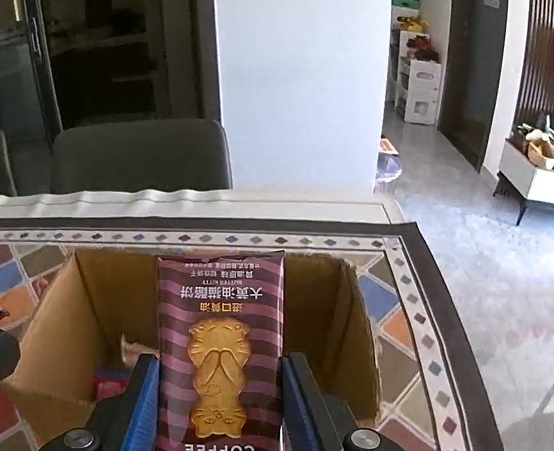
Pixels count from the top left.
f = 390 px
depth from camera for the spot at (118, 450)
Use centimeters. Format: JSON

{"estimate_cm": 6.7}

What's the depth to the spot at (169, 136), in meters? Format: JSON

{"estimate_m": 0.720}

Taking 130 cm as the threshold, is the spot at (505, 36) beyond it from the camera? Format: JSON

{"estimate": true}

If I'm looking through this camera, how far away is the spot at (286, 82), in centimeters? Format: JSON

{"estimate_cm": 133.5}

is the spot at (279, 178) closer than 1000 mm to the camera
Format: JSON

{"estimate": false}

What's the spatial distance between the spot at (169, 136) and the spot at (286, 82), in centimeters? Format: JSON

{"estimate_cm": 74.2}

